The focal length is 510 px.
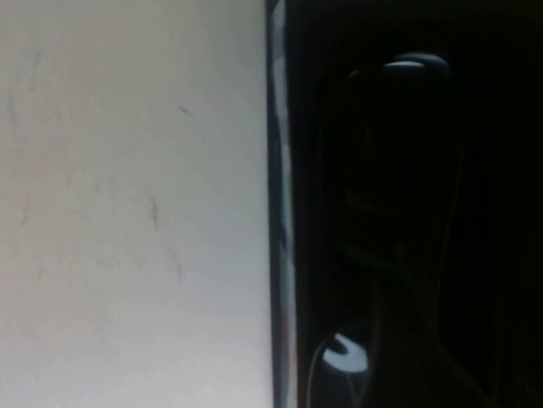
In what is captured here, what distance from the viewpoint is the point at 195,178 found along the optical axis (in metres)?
0.179

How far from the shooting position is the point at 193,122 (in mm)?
176

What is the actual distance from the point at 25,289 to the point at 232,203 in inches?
3.02

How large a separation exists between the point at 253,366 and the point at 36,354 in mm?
77

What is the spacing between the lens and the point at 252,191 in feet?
0.599

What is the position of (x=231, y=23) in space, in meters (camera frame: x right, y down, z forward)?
(-0.013, -0.063, 0.171)

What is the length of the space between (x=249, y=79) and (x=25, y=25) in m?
0.073

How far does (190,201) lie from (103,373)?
0.070 metres

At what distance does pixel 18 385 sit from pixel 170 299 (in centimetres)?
6.2

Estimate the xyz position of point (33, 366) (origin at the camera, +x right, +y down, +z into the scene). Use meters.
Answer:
(-0.083, 0.054, 0.183)

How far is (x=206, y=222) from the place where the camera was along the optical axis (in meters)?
0.181

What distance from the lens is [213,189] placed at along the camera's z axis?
18.0cm

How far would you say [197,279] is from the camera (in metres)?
0.183

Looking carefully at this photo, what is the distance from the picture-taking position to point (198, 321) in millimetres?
185

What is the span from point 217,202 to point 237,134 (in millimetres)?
25

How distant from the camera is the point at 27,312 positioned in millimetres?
180

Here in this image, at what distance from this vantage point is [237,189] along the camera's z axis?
181 mm

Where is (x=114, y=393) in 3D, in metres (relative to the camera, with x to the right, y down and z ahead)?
(-0.056, 0.065, 0.188)
